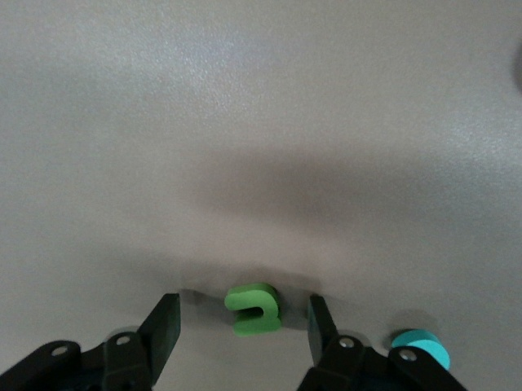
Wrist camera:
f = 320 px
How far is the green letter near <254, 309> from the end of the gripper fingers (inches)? 0.5 in
